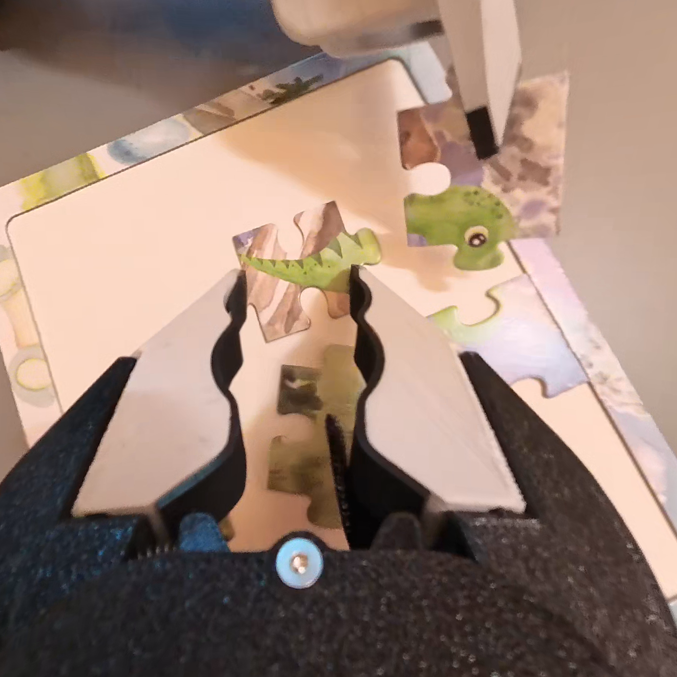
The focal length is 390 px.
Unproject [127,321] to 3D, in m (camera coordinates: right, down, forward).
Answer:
(-0.086, -0.007, 0.153)

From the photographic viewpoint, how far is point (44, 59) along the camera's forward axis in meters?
0.165

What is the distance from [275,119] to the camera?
164mm

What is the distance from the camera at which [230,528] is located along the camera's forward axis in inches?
5.71

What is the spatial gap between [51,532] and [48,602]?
0.033 ft

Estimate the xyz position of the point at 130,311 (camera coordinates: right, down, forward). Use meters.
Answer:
(-0.085, -0.011, 0.153)

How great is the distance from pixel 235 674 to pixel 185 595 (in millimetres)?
10

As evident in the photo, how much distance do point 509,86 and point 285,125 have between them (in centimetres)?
9.4

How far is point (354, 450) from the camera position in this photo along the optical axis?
8.0 cm

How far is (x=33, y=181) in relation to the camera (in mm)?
158

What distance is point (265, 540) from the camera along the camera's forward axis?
146 mm

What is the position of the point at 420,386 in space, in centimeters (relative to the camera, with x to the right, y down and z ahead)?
(1.7, 1.0, 8.7)

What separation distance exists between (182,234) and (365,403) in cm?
11.8

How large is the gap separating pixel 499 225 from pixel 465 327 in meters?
0.042

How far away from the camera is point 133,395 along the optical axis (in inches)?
3.11

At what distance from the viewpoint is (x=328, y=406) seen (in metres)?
0.151

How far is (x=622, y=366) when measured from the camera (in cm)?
15.6

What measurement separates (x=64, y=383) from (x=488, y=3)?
0.184 metres
